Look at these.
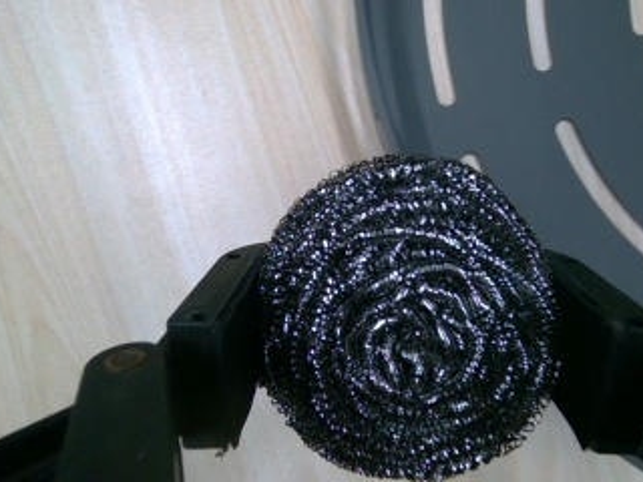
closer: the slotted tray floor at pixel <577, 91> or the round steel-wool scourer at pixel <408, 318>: the round steel-wool scourer
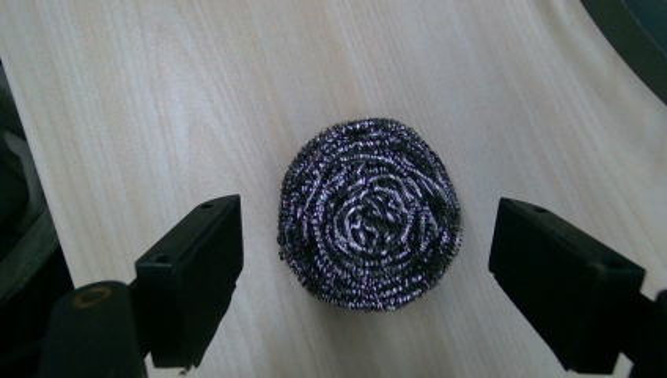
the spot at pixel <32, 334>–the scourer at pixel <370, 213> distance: 270 mm
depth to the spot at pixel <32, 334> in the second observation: 232 mm
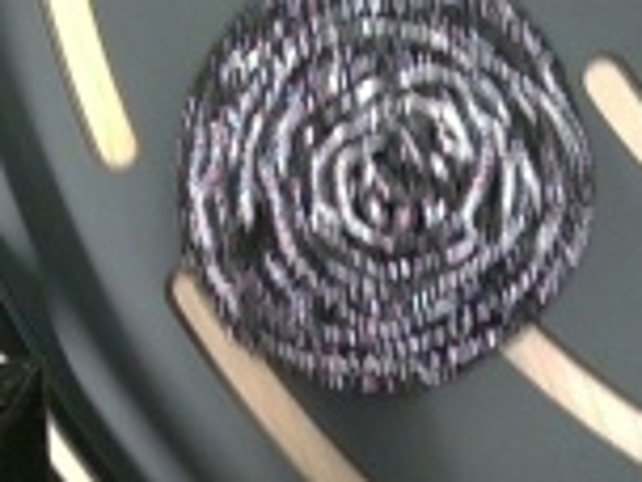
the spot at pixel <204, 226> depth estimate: 131 mm
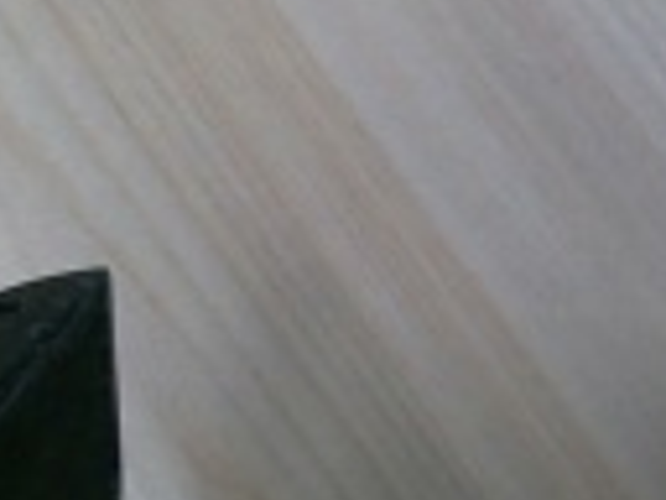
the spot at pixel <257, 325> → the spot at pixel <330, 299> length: 9 mm
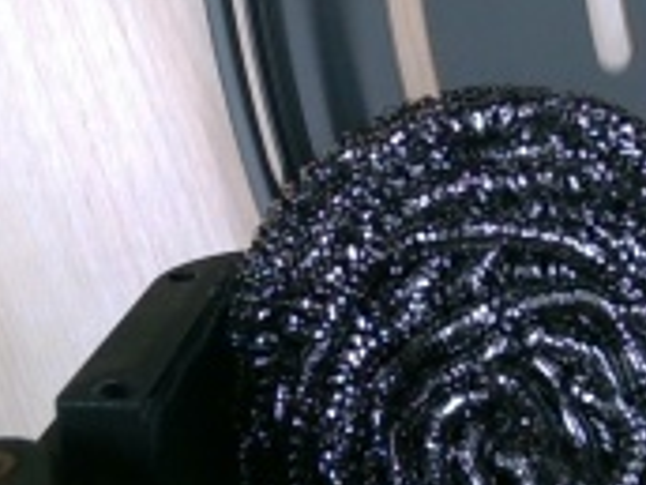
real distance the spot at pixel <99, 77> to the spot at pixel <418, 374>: 128 mm
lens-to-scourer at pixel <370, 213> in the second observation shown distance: 101 mm
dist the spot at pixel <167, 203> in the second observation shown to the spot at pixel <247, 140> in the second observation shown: 42 mm
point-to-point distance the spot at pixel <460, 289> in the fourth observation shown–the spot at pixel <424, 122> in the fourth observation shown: 21 mm
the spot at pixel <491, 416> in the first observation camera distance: 73 mm
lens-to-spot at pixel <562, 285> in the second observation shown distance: 70 mm
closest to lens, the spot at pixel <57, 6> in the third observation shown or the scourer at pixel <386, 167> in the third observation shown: the scourer at pixel <386, 167> in the third observation shown
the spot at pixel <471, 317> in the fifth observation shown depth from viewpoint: 71 mm
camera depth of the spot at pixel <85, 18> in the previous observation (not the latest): 145 mm
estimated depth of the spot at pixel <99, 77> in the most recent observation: 178 mm
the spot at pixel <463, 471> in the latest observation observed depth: 71 mm
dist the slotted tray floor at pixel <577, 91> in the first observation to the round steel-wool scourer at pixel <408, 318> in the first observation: 151 mm
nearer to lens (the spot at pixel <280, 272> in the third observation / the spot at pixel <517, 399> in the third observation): the spot at pixel <280, 272> in the third observation
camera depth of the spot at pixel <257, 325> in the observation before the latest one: 137 mm
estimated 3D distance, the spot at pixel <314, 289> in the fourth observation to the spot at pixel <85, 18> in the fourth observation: 45 mm
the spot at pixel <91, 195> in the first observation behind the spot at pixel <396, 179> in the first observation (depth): 115 mm
